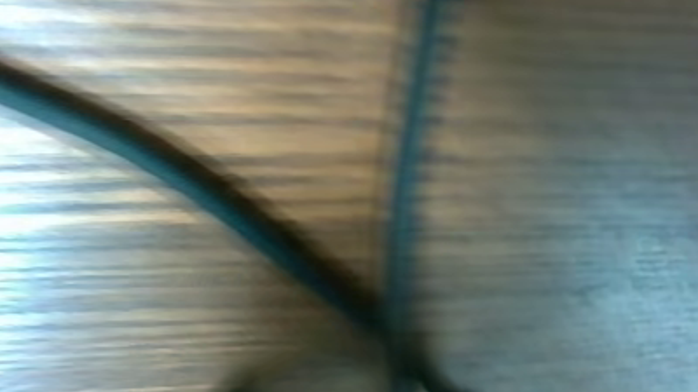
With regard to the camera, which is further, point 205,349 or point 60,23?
point 205,349

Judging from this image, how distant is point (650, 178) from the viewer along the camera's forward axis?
0.087m

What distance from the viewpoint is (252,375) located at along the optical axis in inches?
3.74

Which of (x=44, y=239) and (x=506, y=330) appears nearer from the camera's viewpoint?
(x=44, y=239)

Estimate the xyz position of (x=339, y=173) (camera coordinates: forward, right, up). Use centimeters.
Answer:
(7.9, -0.1, 0.3)

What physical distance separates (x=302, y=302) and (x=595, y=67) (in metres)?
0.055

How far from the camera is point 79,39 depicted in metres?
0.066

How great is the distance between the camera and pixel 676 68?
7.8cm

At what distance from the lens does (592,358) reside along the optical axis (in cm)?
10.5

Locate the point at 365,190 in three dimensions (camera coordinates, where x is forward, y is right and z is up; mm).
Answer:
(81, 2, 1)

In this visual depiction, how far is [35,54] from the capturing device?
0.216 ft

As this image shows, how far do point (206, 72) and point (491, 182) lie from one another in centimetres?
4.2

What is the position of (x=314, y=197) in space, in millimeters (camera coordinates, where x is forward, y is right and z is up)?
(80, -5, 0)

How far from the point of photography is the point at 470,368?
10.2 centimetres

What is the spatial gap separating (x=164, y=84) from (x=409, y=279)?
46 mm

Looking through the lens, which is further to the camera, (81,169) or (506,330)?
(506,330)

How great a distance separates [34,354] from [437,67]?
0.074 metres

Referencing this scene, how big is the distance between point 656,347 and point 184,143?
0.308 ft

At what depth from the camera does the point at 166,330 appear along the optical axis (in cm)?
8.8

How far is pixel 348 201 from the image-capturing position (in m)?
0.081

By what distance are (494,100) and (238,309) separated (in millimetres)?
49
